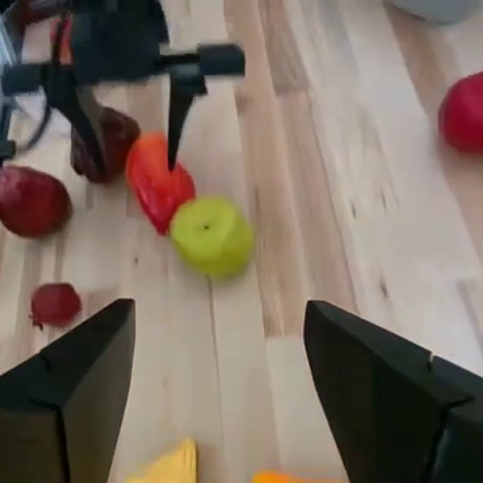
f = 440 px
**Question:** What direction, left or right, puts the gripper in line with the dark red wrinkled fruit seen at (x=54, y=303)?
**Answer:** left

**Question:** How much more forward travel do the fingers need to be level with the apple seen at (x=209, y=227)?
**Answer:** 250 mm

**Question:** Tell me how much farther the gripper must advance to line up with the dark red wrinkled fruit seen at (x=54, y=303).
**Answer:** 273 mm

